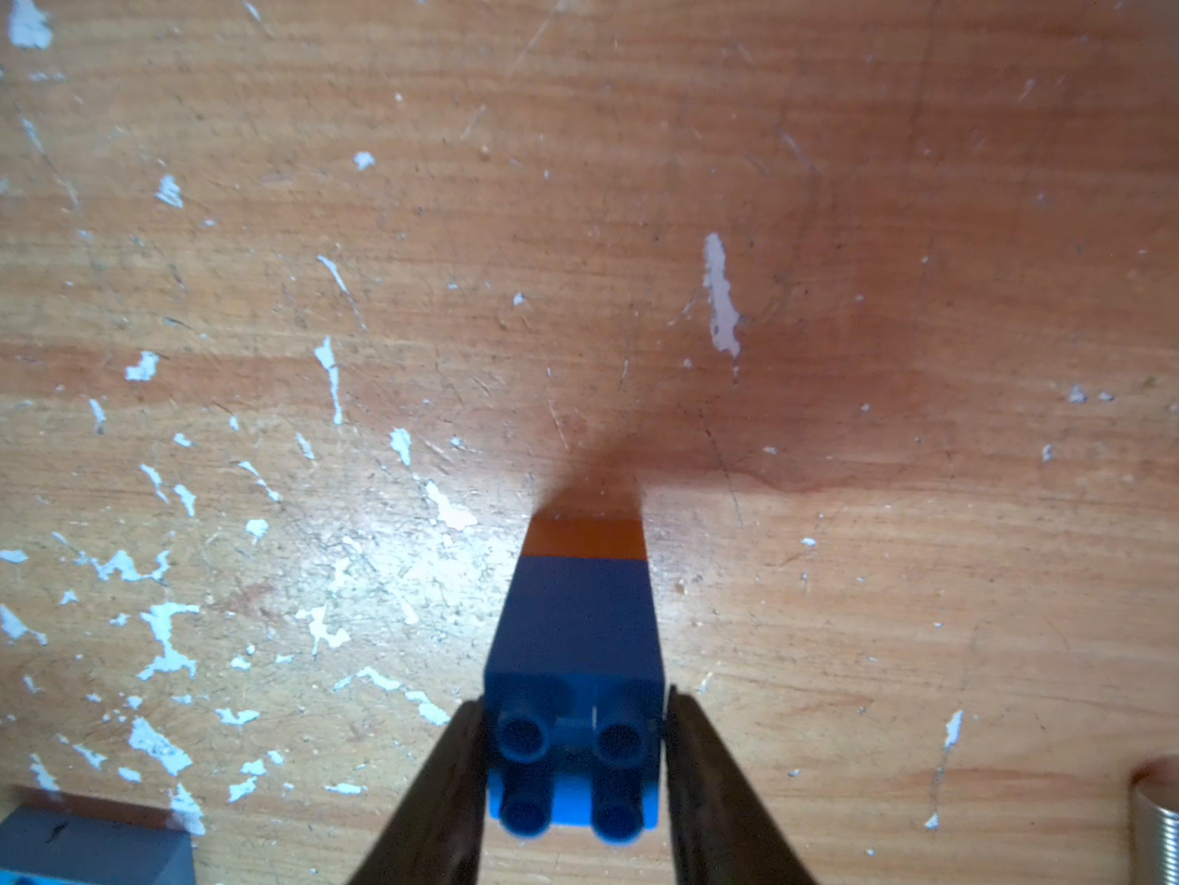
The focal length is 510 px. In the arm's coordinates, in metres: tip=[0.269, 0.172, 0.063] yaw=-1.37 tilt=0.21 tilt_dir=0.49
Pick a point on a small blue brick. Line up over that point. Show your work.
Small blue brick: at (50, 855)
Where the gripper would land: (581, 726)
Gap right in the image ≈ -0.182 m
Gap up in the image ≈ -0.100 m
Image right, in the arm's axes = (cos(yaw), sin(yaw)) = (cos(-1.37), sin(-1.37)) = (0.199, -0.980)
Image up, in the arm's axes = (-sin(yaw), cos(yaw)) = (0.980, 0.199)
Move = gap right * image right + gap up * image up = -0.182 * (0.199, -0.980) + (-0.100) * (0.980, 0.199) = (-0.134, 0.158) m
Goal = tip + move = (0.269, 0.172) + (-0.134, 0.158) = (0.135, 0.330) m
Distance to move = sqrt((-0.134)^2 + 0.158^2) = 0.207 m
Lined up before moving (within 0.02 m)? 0.207 >= 0.02, so no
